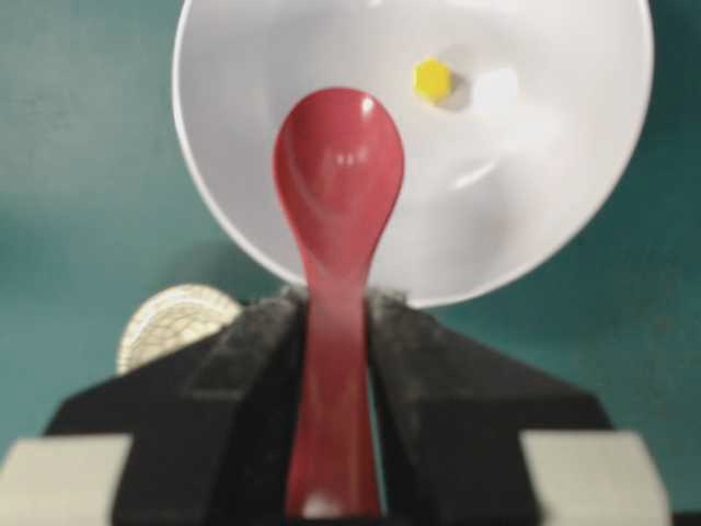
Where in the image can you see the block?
[433,79]

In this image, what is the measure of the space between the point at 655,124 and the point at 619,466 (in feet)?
0.741

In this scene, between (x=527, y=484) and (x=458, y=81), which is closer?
(x=527, y=484)

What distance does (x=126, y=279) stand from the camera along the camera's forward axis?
0.316 metres

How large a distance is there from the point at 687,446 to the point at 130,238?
9.52 inches

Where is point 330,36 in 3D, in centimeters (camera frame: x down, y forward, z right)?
(-9.3, 28.0, -0.6)

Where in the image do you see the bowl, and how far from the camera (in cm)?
(548,175), 24.6 cm

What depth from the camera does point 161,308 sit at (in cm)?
28.3

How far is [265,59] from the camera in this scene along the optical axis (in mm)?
269

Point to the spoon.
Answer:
(340, 164)

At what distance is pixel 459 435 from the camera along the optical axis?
3.12 inches

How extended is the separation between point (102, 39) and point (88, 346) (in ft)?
0.451

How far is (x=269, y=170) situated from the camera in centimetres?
26.4

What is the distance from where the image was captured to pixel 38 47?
0.323 metres

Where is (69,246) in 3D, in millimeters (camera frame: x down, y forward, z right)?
(-12, 322, -125)

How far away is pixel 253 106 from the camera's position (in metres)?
0.266

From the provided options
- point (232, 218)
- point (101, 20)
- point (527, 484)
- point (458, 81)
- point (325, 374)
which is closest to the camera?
point (527, 484)

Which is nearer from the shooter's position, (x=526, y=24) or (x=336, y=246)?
(x=336, y=246)

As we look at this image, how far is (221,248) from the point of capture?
30.6cm

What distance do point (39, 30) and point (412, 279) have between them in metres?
0.214
